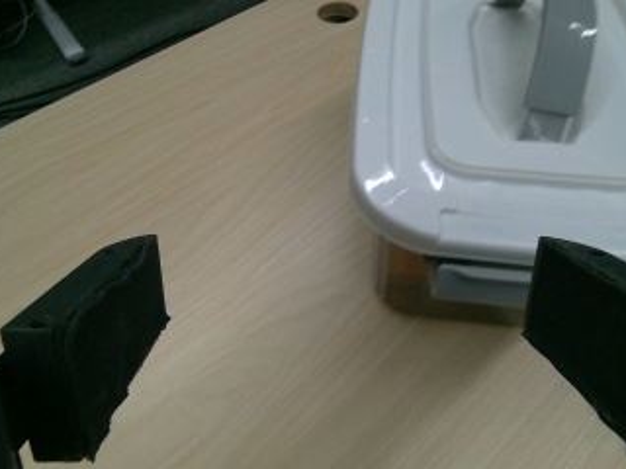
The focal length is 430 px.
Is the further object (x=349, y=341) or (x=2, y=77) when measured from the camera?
(x=2, y=77)

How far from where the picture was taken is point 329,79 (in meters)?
0.44

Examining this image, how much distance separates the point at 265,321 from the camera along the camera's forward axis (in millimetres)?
295

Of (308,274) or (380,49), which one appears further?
(308,274)

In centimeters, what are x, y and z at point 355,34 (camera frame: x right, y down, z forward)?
(4.8, -22.8, 48.2)

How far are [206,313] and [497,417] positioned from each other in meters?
0.20

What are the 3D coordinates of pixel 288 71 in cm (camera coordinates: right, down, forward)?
(-2.6, -17.4, 45.0)

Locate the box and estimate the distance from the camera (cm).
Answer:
(538, 126), 20.7 cm

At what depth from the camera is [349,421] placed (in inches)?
10.15

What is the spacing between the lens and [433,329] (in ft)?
0.94

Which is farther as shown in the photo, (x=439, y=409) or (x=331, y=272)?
(x=331, y=272)

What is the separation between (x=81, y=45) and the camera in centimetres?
159.9

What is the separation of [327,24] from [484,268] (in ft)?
1.35

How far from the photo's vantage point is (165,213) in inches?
13.79

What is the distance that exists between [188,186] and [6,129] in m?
0.22

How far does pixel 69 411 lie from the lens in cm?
6.2

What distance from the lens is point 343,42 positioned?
18.71 inches

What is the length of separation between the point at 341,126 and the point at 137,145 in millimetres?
193
